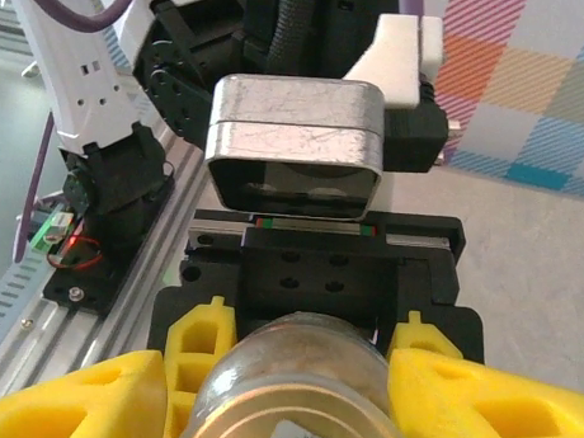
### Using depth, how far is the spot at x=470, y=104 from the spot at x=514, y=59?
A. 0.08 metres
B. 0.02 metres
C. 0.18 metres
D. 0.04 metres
A.

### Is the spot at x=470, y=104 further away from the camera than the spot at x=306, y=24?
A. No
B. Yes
B.

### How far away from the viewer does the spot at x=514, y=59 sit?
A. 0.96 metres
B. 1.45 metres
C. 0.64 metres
C.

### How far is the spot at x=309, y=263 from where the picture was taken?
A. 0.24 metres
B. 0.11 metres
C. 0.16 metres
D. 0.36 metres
C.

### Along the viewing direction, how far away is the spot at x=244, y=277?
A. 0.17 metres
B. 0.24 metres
A.

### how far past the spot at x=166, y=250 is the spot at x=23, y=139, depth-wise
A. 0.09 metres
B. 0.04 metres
A.

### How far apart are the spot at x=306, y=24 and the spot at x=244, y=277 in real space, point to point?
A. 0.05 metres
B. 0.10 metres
B.

